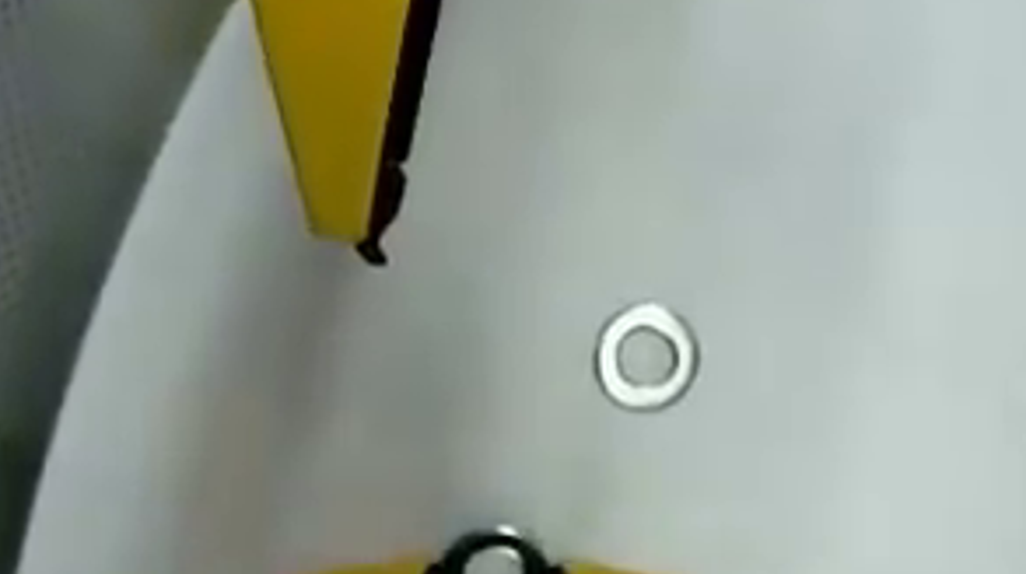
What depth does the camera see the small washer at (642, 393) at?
13.1 cm
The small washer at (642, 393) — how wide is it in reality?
2.0 cm
